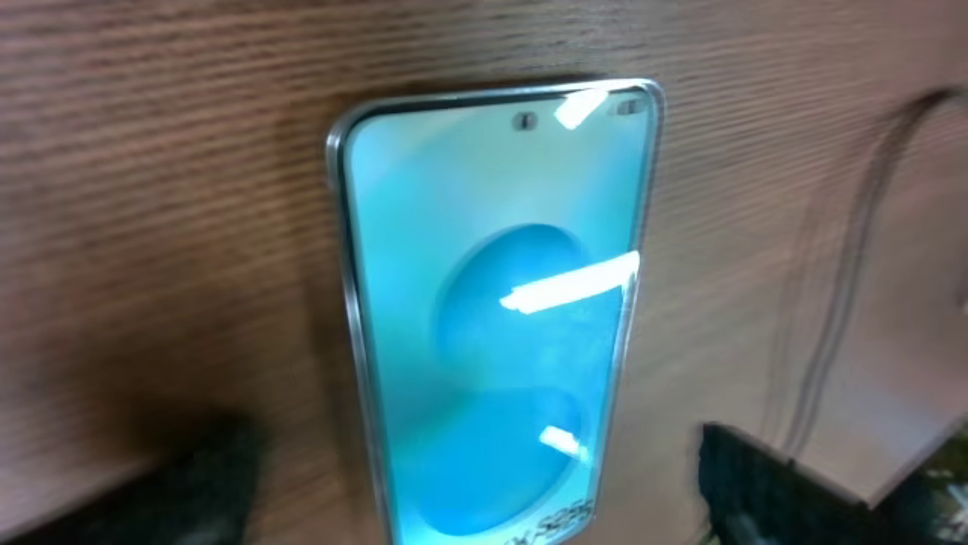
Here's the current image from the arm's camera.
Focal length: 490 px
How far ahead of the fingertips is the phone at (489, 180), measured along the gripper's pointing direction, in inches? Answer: 0.8 inches
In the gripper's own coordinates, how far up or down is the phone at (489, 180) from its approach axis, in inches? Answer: up 1.9 inches
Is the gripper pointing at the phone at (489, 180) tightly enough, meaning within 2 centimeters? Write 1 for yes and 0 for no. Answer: 0
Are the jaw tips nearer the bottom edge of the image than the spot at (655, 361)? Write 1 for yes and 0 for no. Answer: 1
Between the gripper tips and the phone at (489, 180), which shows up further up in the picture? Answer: the phone at (489, 180)
